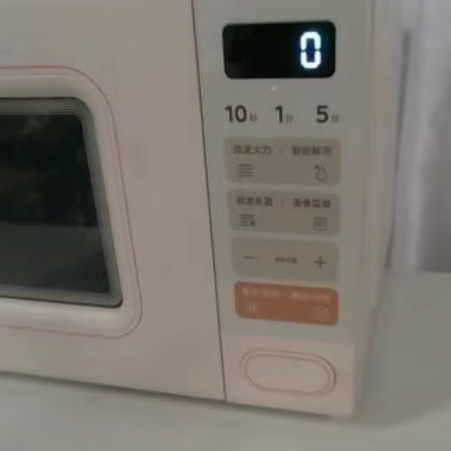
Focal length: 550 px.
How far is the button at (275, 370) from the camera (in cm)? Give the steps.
Actual size ≈ 5.5 cm
Opposite edges: (242, 368), (334, 376)
Apparent size = sqrt((334 - 242)^2 + (376 - 368)^2) = 92 px
Depth = focal length * actual size / apparent size = 550 * 5.5 / 92 = 32.9 cm
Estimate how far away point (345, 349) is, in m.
0.31
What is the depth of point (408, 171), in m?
0.60
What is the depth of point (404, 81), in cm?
56.2
